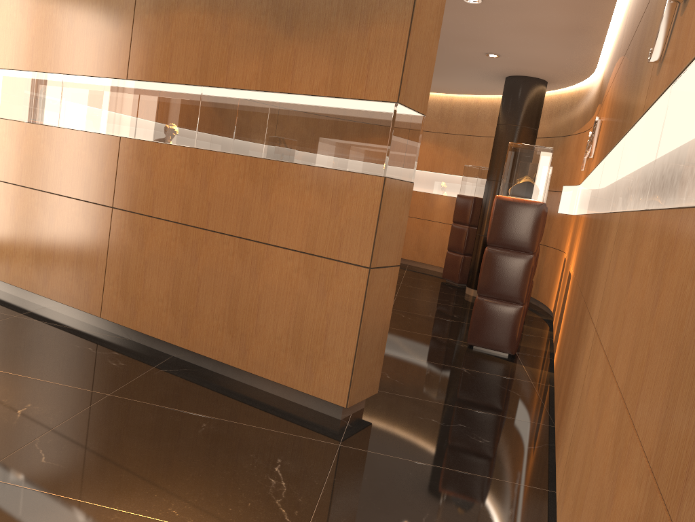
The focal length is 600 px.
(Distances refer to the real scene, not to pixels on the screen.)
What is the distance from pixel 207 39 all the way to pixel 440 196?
8003mm

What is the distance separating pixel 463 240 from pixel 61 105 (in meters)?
6.80

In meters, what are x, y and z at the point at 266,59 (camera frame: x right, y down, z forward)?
(-0.50, -1.23, 3.68)

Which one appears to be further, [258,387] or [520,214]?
[520,214]

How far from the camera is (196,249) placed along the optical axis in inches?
158

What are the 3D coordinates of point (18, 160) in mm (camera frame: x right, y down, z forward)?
(-2691, -825, 4925)

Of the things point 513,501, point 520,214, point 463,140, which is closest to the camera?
point 513,501

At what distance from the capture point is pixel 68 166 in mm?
4624

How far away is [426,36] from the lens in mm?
3402

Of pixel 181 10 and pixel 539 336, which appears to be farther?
pixel 539 336

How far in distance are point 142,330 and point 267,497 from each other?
210 cm

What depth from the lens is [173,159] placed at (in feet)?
13.4

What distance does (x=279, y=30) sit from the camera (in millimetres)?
3628

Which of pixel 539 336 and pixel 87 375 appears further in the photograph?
pixel 539 336

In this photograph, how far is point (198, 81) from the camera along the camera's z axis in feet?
13.0

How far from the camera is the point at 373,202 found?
3.36 metres

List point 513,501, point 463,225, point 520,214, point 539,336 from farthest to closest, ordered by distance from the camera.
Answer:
point 463,225
point 539,336
point 520,214
point 513,501

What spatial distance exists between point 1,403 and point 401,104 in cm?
262

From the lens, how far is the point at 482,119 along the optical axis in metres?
10.9

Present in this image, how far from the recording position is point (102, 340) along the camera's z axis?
14.2ft

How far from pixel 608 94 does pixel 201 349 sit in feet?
13.8

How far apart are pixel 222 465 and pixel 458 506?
111 centimetres

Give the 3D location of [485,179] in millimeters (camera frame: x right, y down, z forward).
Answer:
(2277, -1337, 9921)
